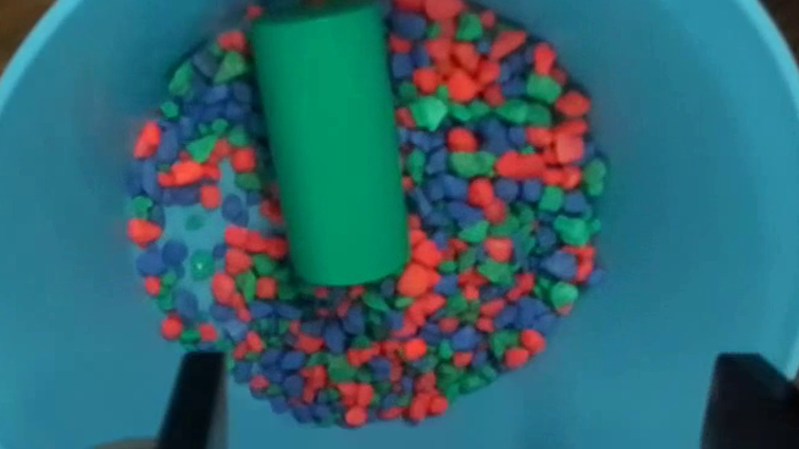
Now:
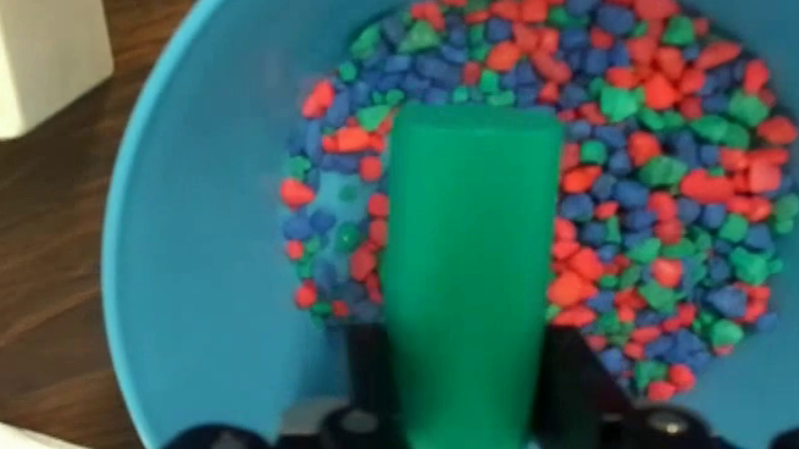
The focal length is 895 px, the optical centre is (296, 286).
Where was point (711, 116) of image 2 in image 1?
[512, 100]
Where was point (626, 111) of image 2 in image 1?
[435, 108]
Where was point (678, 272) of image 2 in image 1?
[509, 247]
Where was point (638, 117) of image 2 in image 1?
[449, 116]
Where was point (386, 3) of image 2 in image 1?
[193, 39]
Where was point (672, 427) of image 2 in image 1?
on the gripper
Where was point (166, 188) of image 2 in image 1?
[5, 258]
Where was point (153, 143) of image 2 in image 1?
out of view
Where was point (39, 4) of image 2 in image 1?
out of view
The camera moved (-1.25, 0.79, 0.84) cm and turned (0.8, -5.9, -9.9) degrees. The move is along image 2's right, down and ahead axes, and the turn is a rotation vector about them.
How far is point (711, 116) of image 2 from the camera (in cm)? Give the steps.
Match in image 1: (512, 100)
Lens distortion: small
With the camera's turn undone = (512, 100) rotated by (-0.8, 5.9, 9.9) degrees = (640, 156)
Parallax in x = 640 − 711 = -71 px
Pixels from centre = 640 − 296 = 344 px
Depth = (focal length × move right − pixels from centre × move ahead) ÷ parallax = (895 × (-1.25) − 344 × 0.84) ÷ (-71) = (-1118.75 − 288.96) ÷ (-71) = -1407.71 ÷ (-71) = 19.8 cm
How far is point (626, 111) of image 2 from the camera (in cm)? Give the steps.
Match in image 1: (435, 108)
Lens distortion: small
With the camera's turn undone = (435, 108) rotated by (-0.8, 5.9, 9.9) degrees = (559, 152)
Parallax in x = 559 − 626 = -67 px
Pixels from centre = 559 − 296 = 263 px
Depth = (focal length × move right − pixels from centre × move ahead) ÷ parallax = (895 × (-1.25) − 263 × 0.84) ÷ (-67) = (-1118.75 − 220.92) ÷ (-67) = -1339.67 ÷ (-67) = 20.0 cm
